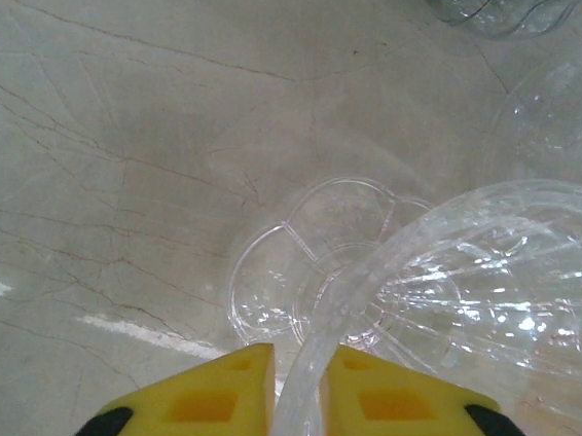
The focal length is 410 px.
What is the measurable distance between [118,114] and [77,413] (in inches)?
3.99

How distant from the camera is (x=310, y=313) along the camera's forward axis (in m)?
0.157

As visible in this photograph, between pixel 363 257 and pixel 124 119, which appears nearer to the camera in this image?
pixel 124 119

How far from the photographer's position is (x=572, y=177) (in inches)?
7.35

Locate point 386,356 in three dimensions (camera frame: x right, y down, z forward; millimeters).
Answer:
(39, 57, 167)

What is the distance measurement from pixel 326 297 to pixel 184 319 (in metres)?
0.053

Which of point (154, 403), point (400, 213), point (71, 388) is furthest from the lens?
point (400, 213)

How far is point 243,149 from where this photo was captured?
139mm

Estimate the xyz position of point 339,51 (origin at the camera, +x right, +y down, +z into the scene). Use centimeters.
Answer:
(1.8, -6.0, 14.3)

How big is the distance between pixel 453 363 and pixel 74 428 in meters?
0.149

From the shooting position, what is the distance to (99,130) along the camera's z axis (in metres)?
0.125

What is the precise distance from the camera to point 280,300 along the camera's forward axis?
0.152 m

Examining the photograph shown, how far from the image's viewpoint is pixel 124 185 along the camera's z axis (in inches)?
5.10

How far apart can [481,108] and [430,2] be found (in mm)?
47

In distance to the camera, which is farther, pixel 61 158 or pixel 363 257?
pixel 363 257

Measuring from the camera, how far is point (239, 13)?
5.16 inches

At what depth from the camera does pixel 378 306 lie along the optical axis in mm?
164
